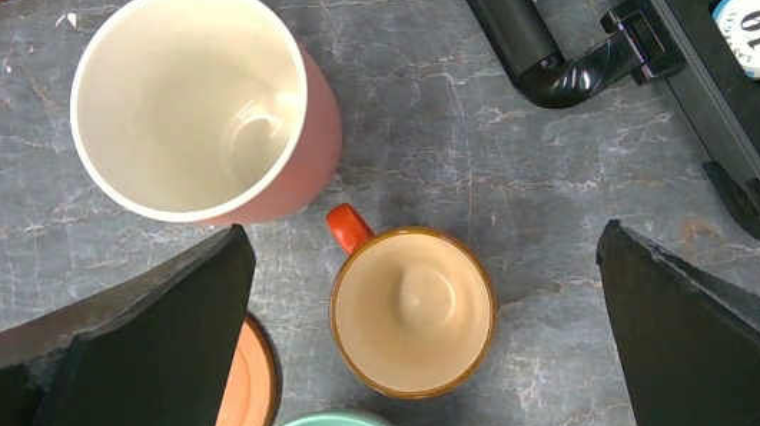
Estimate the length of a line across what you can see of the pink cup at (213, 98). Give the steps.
Physical span ~ 7.9 cm
Opposite edges: (153, 219), (262, 3)
Span in the image = sqrt((262 - 153)**2 + (219 - 3)**2) = 242 px
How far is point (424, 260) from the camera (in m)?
0.280
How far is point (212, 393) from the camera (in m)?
0.123
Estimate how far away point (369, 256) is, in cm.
25.0
